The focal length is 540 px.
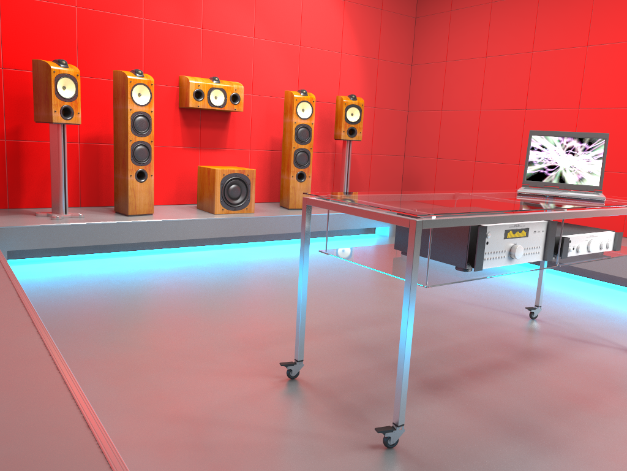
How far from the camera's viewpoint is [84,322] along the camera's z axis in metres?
2.48

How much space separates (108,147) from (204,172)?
2.54ft

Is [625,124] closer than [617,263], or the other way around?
[617,263]

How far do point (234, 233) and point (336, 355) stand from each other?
85.3 inches

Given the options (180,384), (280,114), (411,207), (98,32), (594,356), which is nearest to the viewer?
(411,207)

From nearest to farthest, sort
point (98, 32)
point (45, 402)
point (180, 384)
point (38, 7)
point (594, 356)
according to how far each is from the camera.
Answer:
point (45, 402) → point (180, 384) → point (594, 356) → point (38, 7) → point (98, 32)

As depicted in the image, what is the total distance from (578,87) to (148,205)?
11.9 ft

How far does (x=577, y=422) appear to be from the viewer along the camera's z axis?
1.80 metres

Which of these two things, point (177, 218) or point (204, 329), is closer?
point (204, 329)

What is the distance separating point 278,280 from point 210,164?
73.9 inches

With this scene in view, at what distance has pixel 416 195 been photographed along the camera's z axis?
2037 millimetres

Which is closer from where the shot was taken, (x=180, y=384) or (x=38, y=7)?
(x=180, y=384)

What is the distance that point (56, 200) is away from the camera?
3760 millimetres

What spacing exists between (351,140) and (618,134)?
2194mm

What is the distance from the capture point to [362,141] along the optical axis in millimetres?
5825

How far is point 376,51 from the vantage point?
5729 millimetres

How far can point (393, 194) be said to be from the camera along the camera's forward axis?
6.59 ft

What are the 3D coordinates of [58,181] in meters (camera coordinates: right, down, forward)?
(-1.75, -0.37, 3.72)

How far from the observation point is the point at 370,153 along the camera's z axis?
5.92 m

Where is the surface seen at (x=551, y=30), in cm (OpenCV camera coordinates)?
(206, -176, 469)

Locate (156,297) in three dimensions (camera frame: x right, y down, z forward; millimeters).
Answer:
(-842, 330, 2912)

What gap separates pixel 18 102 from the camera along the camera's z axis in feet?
12.9

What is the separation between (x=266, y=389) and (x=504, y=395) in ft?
2.82
